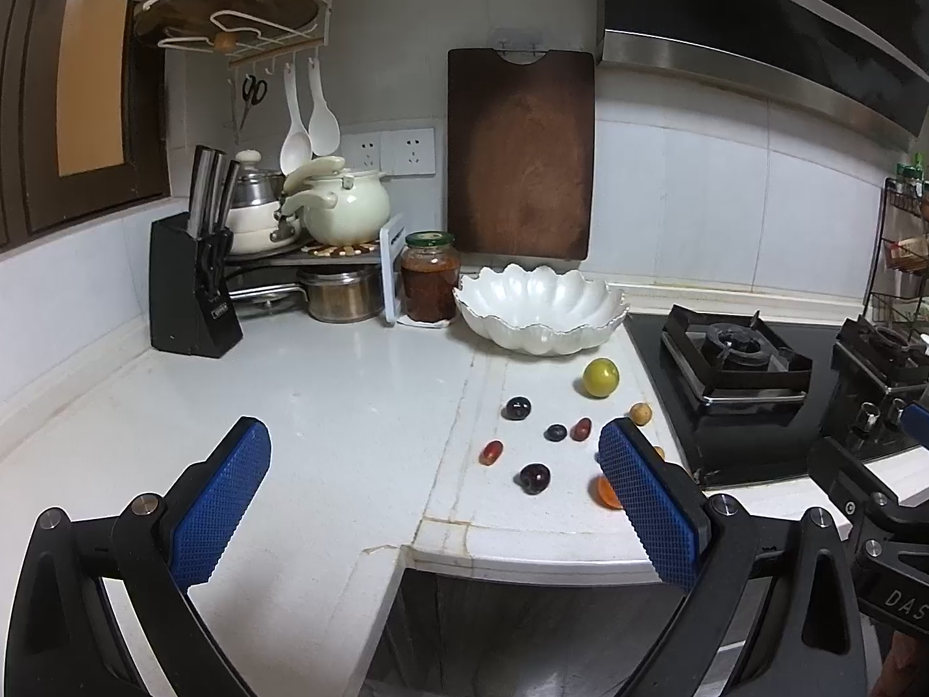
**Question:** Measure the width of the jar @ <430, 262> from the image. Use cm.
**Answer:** 9 centimetres

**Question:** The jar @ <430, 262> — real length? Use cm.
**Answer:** 15 centimetres

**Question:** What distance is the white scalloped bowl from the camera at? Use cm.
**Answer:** 71 centimetres

